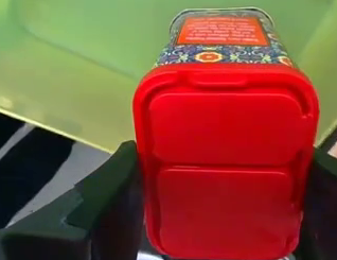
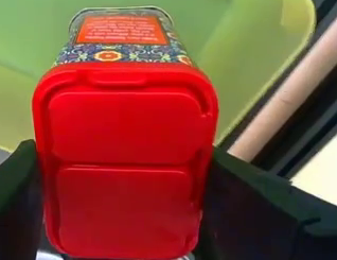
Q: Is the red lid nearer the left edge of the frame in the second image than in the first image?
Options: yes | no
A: yes
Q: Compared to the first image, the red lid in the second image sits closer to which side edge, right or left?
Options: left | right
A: left
